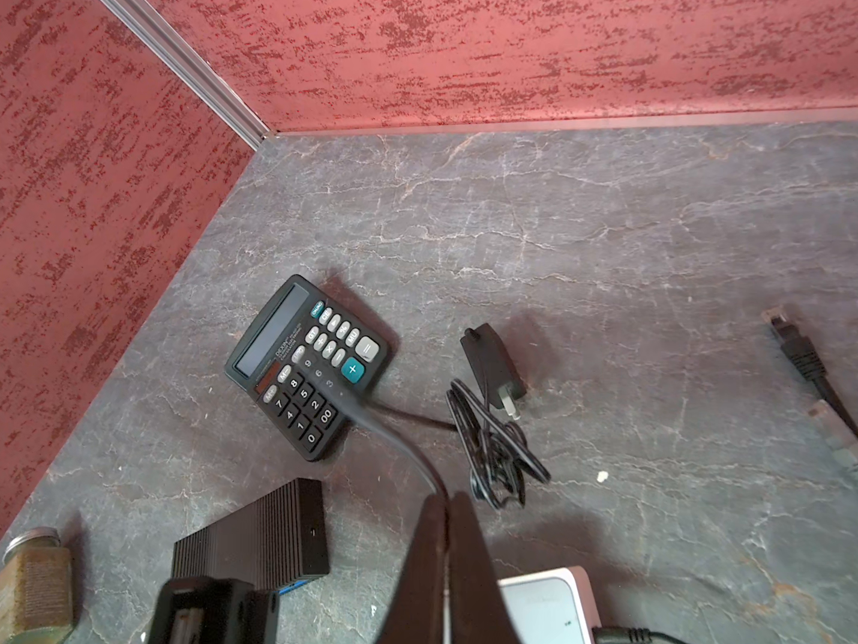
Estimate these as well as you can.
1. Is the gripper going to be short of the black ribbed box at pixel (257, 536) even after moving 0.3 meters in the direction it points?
No.
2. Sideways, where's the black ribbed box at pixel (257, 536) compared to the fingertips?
Left by 0.145 meters.
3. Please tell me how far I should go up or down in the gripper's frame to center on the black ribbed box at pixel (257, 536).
Down by 0.226 meters.
